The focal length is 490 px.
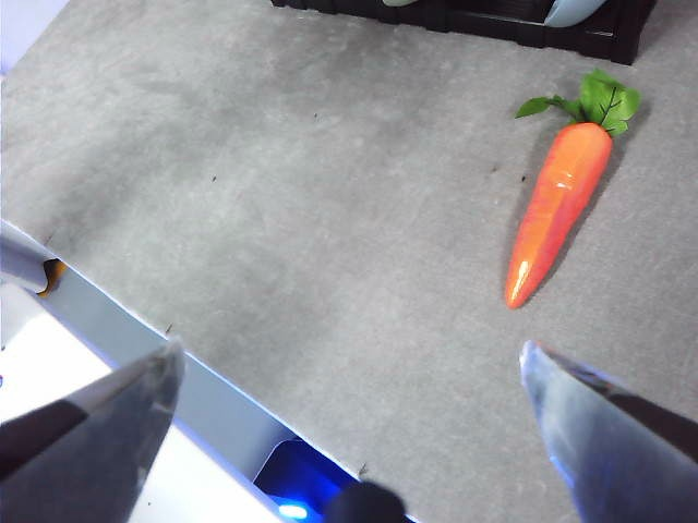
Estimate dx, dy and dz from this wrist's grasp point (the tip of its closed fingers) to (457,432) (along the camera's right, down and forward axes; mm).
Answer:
(66, 89, 194)

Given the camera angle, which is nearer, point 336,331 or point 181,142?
point 336,331

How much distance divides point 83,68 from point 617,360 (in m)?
0.73

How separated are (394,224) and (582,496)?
1.022ft

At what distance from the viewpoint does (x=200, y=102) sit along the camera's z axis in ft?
1.84

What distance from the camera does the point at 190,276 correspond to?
461 millimetres

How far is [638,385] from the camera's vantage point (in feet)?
0.99

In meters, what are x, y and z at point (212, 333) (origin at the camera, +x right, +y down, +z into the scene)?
(-0.126, 0.064, 0.427)

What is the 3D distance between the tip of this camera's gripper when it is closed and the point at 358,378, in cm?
24.1

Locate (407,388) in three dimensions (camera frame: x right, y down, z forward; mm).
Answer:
(35, 92, 351)

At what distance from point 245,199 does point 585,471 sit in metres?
0.41

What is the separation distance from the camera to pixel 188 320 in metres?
0.44

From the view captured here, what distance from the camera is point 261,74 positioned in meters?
0.54

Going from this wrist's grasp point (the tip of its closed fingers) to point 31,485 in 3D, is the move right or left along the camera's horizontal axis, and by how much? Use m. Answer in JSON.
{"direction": "left", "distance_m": 0.050}

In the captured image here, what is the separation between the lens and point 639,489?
3.52 inches

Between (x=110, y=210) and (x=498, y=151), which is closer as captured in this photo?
(x=498, y=151)

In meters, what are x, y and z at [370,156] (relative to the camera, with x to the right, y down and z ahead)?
(0.011, -0.094, 0.445)

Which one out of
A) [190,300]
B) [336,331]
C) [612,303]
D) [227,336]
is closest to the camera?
[612,303]

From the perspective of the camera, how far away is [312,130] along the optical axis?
0.48 m

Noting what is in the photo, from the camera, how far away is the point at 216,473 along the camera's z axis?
1.219 ft

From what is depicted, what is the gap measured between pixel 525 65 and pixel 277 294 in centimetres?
29.2

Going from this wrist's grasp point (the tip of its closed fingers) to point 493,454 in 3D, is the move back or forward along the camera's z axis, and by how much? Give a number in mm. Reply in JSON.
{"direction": "forward", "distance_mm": 182}

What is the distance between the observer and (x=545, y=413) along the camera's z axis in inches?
4.74

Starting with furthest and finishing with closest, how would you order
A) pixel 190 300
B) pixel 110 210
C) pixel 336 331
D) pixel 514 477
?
pixel 110 210 > pixel 190 300 > pixel 336 331 > pixel 514 477

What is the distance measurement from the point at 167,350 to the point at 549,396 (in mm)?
94

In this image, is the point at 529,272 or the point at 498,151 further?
the point at 498,151

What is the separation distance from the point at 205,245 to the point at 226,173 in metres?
0.08
